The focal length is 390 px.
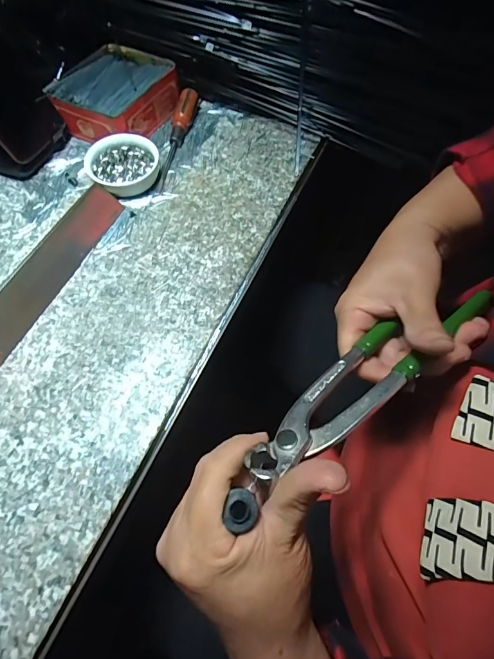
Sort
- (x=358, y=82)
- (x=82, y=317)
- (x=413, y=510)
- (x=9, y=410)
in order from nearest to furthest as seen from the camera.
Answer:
(x=413, y=510)
(x=9, y=410)
(x=82, y=317)
(x=358, y=82)

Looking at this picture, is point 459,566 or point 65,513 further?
point 65,513

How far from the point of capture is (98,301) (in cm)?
34.4

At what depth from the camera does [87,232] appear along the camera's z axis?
0.371 meters

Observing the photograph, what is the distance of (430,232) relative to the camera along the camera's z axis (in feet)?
0.891

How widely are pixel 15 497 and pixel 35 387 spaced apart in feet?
0.247

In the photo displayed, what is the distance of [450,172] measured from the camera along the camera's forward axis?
293 mm

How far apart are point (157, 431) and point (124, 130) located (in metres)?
0.312

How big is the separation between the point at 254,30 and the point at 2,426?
1.485 ft

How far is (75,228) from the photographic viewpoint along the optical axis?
0.365m

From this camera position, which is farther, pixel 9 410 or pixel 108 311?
pixel 108 311

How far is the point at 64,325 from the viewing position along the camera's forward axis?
334mm

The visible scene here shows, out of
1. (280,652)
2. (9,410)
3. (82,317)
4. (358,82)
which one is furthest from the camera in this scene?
(358,82)

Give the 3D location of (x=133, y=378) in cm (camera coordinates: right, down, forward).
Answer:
(-8.8, 3.6, 31.2)

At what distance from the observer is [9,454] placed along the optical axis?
0.949 feet

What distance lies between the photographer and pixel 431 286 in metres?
0.240

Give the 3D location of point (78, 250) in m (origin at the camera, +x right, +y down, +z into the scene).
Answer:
(-0.158, -0.076, 0.366)

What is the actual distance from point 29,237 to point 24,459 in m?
0.207

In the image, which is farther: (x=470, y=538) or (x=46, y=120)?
(x=46, y=120)

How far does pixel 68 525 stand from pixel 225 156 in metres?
0.374

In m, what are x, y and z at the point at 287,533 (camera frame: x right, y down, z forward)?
(0.020, 0.096, 0.193)

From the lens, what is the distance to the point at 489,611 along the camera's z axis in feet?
0.585

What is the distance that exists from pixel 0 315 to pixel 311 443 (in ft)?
0.874
